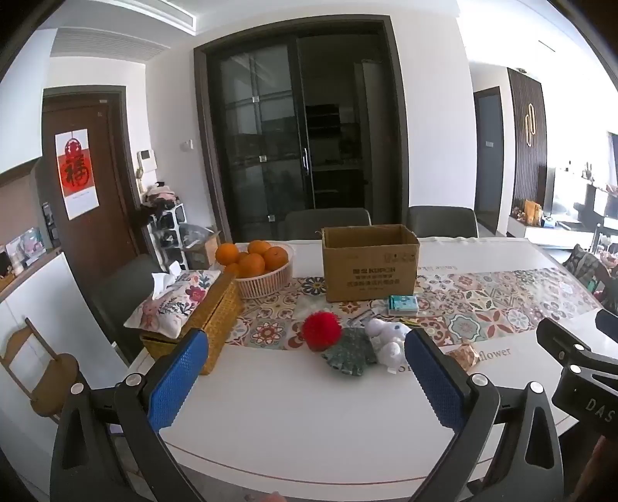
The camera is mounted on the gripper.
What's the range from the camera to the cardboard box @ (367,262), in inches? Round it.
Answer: It's roughly 21 in from the lens.
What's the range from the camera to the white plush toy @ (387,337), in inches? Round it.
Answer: It's roughly 16 in from the lens.
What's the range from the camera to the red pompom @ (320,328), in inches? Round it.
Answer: It's roughly 17 in from the lens.
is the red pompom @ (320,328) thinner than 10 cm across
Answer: yes
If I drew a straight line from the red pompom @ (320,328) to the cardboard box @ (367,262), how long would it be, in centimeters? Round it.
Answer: About 20 cm apart.
